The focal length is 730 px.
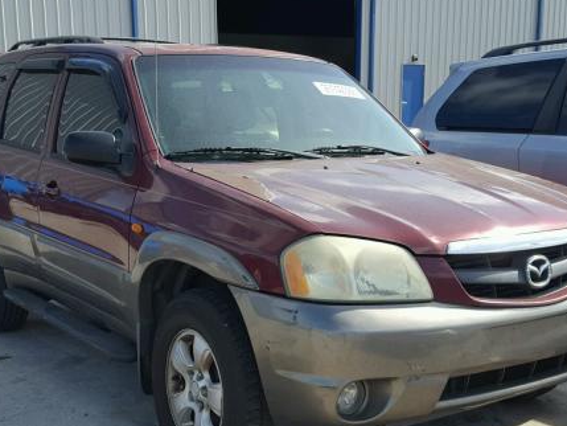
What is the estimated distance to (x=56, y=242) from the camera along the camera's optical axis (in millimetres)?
3857

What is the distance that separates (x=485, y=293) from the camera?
2577mm

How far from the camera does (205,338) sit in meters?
2.72

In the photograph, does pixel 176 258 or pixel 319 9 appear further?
pixel 319 9

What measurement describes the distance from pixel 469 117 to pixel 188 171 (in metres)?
3.27

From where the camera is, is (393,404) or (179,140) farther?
(179,140)

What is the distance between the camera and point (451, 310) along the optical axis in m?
2.47

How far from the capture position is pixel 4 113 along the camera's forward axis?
4695mm

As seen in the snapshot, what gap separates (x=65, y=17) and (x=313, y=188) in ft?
35.6

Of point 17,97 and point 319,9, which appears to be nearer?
point 17,97

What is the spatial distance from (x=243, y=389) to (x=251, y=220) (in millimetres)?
597

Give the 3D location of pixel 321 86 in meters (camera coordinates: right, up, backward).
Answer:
(0.21, 0.70, -4.05)

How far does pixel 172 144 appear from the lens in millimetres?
3291

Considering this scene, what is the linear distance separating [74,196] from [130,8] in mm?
10108

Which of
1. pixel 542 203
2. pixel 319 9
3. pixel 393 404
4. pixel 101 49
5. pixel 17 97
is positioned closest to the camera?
pixel 393 404

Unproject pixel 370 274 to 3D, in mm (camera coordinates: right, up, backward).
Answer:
(294, -207, -2454)

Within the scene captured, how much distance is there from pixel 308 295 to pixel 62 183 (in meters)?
1.84

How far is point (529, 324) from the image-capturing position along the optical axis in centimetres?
258

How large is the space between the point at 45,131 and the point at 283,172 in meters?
1.67

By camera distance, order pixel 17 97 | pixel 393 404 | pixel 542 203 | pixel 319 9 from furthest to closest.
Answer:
pixel 319 9, pixel 17 97, pixel 542 203, pixel 393 404

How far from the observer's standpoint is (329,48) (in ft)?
82.9

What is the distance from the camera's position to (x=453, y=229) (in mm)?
2597

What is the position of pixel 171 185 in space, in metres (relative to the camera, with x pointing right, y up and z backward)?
(-0.46, 0.11, -3.01)
